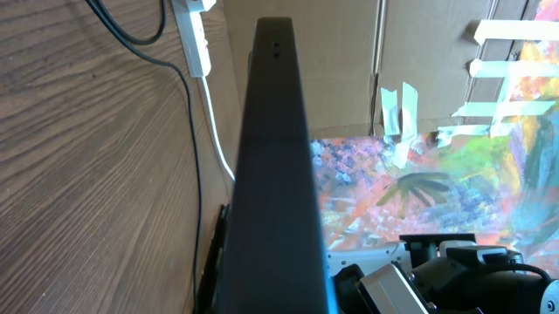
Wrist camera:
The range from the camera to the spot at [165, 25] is 38.8 cm.
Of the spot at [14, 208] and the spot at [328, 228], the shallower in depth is the spot at [14, 208].
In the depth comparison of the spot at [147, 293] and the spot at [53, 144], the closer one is the spot at [53, 144].
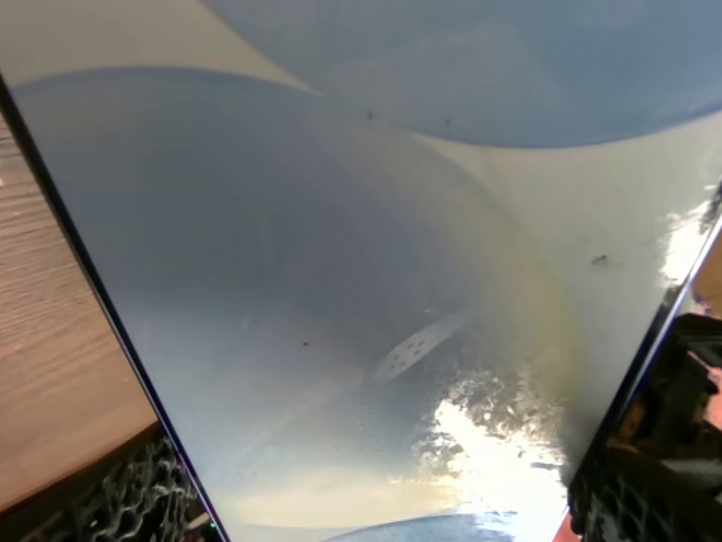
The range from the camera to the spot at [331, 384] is 7.4 cm.
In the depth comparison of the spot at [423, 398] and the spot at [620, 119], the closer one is the spot at [620, 119].
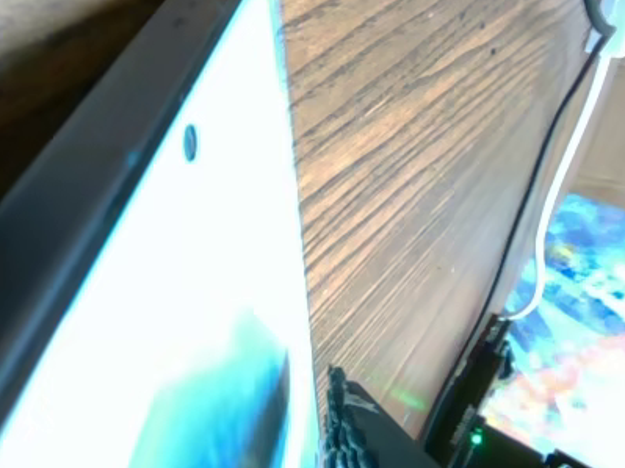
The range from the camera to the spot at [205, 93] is 5.8 cm.
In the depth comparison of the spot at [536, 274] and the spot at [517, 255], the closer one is the spot at [517, 255].
